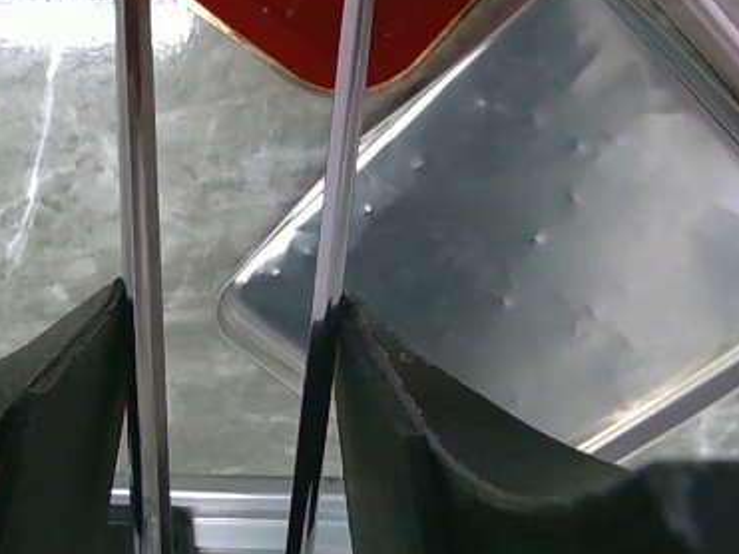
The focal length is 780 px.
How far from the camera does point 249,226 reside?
0.289m

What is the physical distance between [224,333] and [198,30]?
0.125 metres

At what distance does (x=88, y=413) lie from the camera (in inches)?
4.22

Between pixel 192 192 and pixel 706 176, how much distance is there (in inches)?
7.25

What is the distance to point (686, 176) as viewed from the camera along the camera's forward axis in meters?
0.291

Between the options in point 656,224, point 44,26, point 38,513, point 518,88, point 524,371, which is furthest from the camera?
point 524,371

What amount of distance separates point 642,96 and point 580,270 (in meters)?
0.071

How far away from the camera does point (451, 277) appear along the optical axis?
0.308 metres

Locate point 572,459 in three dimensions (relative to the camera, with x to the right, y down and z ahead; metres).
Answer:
(0.019, 0.017, 0.079)

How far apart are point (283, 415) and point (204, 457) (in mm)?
46

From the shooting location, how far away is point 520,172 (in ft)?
0.934

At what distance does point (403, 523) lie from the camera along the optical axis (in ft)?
0.261

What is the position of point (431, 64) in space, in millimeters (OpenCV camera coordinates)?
(20, -70, 259)

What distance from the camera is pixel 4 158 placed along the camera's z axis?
264 mm

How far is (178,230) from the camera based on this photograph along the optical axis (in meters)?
0.287

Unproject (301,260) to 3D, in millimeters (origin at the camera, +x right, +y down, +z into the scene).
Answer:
(-26, -7, 299)

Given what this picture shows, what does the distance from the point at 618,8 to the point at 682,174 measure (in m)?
0.069

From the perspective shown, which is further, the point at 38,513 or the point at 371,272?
the point at 371,272

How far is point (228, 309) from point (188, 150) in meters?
0.070

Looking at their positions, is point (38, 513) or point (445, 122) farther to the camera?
point (445, 122)

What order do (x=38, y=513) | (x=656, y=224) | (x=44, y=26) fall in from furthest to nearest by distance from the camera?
1. (x=656, y=224)
2. (x=44, y=26)
3. (x=38, y=513)

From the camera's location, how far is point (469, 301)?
316 millimetres

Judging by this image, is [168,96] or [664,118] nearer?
[168,96]
